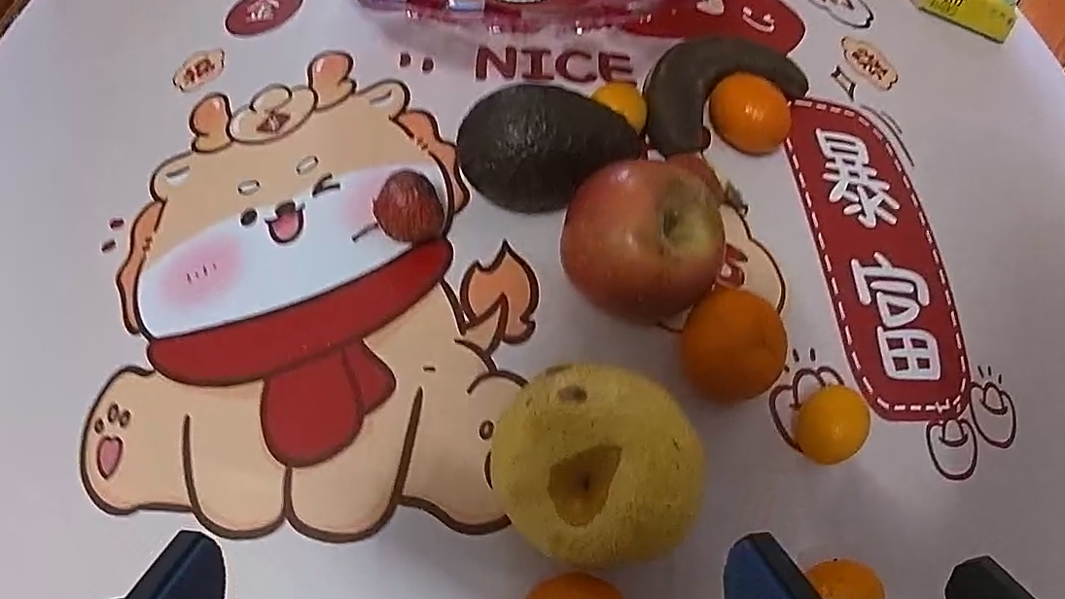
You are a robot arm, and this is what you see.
the pear breadth = 7 cm
